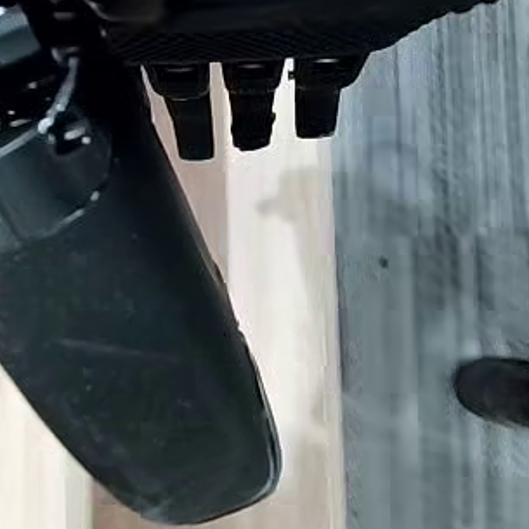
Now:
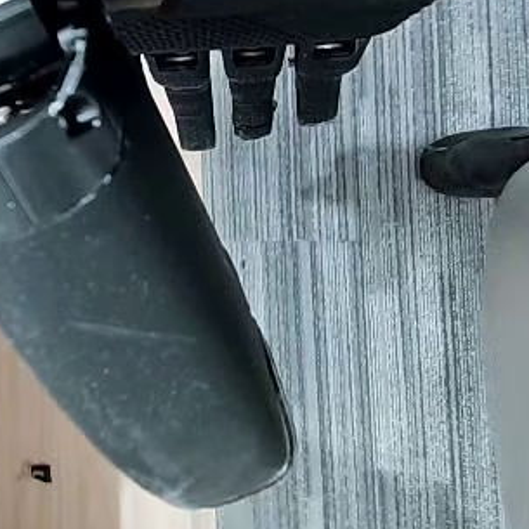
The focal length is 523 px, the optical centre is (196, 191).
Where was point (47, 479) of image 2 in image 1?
hidden
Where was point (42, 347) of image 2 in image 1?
on the gripper
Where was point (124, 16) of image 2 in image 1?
on the gripper
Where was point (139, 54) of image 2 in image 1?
on the gripper
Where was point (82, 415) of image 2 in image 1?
on the gripper
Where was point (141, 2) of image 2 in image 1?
on the gripper
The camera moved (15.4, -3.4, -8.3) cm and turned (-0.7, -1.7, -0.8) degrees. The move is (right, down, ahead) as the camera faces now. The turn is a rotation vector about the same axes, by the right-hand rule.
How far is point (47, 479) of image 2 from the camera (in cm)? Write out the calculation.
Same point in image 1: hidden, so can't triangulate
Depth ≈ 69.9 cm
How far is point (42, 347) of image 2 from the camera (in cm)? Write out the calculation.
Same point in image 1: it moves with the camera, so can't triangulate
Depth ≈ 8.0 cm
